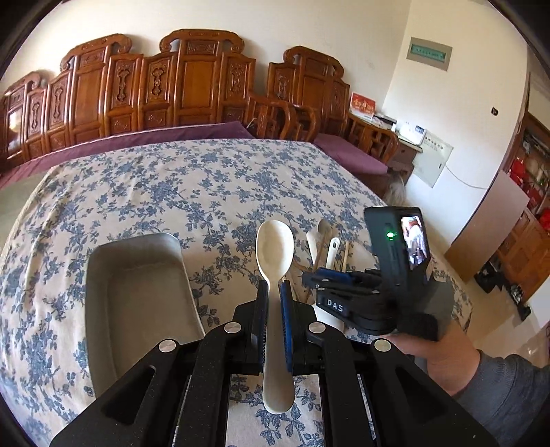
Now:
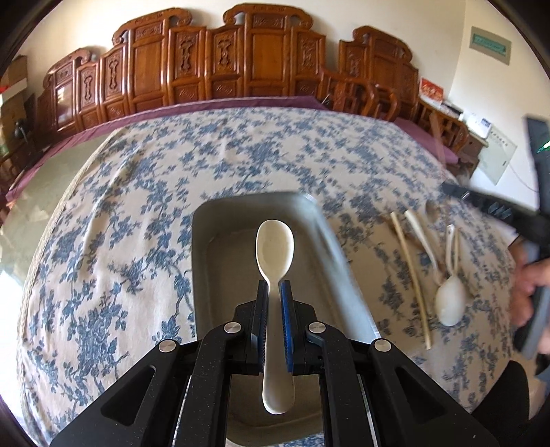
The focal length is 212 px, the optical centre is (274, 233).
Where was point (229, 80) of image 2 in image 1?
[160, 109]
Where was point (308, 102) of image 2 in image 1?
[234, 127]
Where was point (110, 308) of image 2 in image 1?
[46, 333]
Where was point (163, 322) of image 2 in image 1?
[79, 342]
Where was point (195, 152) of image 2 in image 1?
[108, 194]
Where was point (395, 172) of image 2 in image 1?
[293, 195]
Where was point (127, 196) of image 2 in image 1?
[55, 238]
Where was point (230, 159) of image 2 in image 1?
[134, 200]
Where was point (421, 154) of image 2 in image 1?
[334, 171]
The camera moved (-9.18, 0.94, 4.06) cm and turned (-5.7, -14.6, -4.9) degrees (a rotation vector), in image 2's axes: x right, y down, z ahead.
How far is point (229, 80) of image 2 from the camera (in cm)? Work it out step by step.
Same point in image 1: (160, 109)
Lens distortion: too large to triangulate
Estimated depth: about 95.0 cm
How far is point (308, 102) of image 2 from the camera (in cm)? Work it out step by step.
Same point in image 1: (234, 127)
Lens distortion: too large to triangulate
Estimated depth: about 100.0 cm
